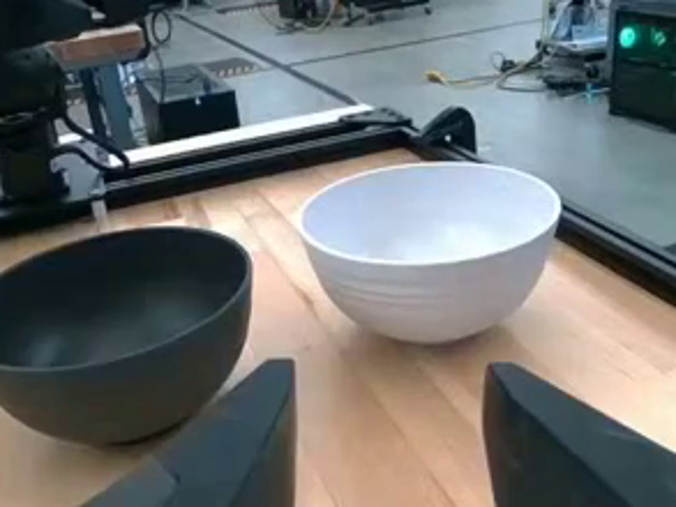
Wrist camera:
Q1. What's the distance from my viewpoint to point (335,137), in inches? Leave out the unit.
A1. 30.6

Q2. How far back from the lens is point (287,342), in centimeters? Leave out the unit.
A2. 45.2

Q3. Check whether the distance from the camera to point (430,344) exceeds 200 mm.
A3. Yes

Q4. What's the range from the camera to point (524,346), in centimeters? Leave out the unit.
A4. 42.4

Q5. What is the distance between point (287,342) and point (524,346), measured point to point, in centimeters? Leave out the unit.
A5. 14.0

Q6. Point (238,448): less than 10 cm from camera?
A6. Yes

